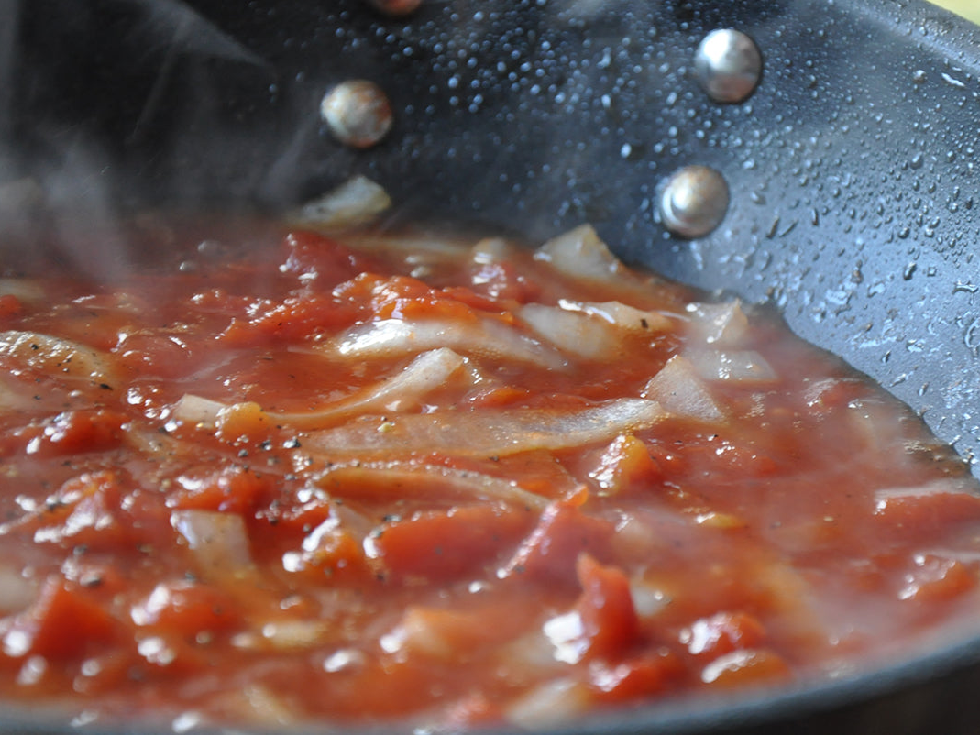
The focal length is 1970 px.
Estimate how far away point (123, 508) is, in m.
0.290
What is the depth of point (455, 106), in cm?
40.1
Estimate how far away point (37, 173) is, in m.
0.388
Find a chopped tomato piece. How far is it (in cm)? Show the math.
Location: (448, 540)
Endpoints: (378, 553), (532, 521)
Span in the image = √((532 - 378)² + (553 - 521)²) = 157 px
Real span ≈ 2.3 cm
Distance = focal length × real span / span in the image = 1970 × 2.3 / 157 = 28.9 cm
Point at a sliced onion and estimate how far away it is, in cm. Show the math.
Location: (486, 430)
Endpoints: (302, 442), (666, 415)
Span in the image = √((666 - 302)² + (442 - 415)²) = 365 px
Real span ≈ 5.9 cm
Distance = focal length × real span / span in the image = 1970 × 5.9 / 365 = 31.8 cm
